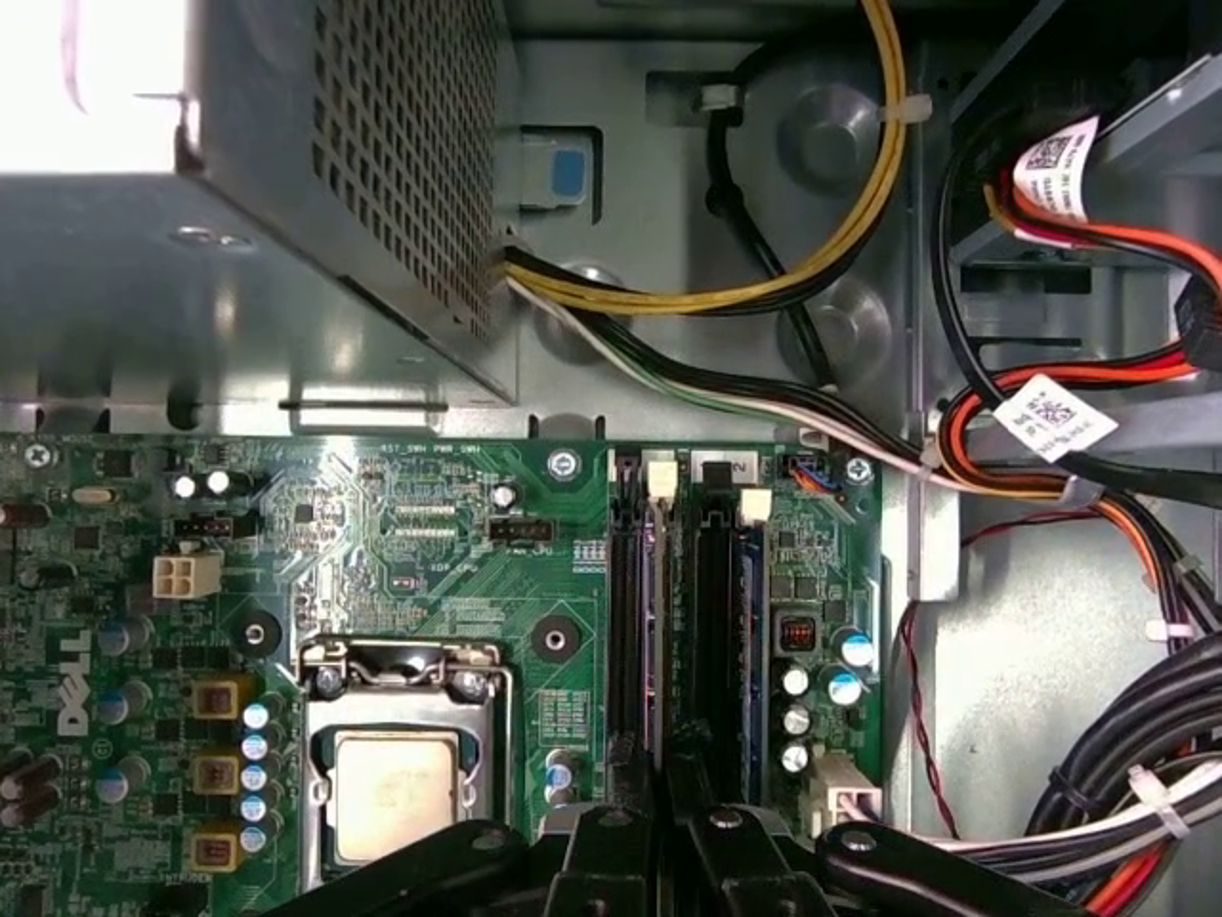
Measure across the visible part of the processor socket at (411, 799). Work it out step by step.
Actual size ≈ 3.0 cm
Edges: (331, 798), (457, 800)
Size in pixels = √((457 − 331)² + (800 − 798)²) = 126 px
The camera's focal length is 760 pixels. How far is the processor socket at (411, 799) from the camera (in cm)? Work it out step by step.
Depth = focal length × actual size / size in pixels = 760 × 3.0 / 126 = 18.1 cm
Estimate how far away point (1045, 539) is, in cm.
19.9
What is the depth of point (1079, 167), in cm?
12.6
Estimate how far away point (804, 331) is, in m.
0.194
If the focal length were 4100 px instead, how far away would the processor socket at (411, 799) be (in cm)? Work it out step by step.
Depth = focal length × actual size / size in pixels = 4100 × 3.0 / 126 = 97.6 cm
